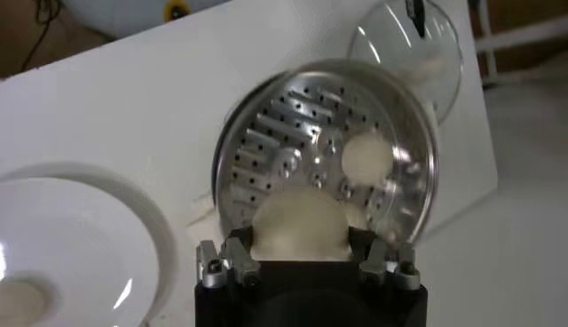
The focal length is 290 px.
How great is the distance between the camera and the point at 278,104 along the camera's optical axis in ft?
1.255

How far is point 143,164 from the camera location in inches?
18.92

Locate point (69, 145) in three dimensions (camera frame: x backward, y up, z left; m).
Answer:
(-0.443, 0.030, 0.335)

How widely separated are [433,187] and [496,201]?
449 millimetres

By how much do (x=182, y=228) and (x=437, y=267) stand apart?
1.681ft

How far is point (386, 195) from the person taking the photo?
45.3 centimetres

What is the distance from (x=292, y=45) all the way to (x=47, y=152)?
431mm

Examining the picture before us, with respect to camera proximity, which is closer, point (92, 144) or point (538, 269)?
point (92, 144)

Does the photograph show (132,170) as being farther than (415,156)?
Yes

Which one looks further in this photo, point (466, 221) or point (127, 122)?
point (466, 221)

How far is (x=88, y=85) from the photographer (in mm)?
440

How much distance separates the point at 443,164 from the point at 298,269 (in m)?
0.634

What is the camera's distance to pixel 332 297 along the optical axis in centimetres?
13.2

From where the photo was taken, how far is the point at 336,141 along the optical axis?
416 mm

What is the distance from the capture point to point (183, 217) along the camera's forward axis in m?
0.514

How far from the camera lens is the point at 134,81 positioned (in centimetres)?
45.8

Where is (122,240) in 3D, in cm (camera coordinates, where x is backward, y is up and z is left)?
(-48.0, -12.5, 27.3)

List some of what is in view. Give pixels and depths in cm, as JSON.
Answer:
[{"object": "tray", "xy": [293, 133], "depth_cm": 39.6}]
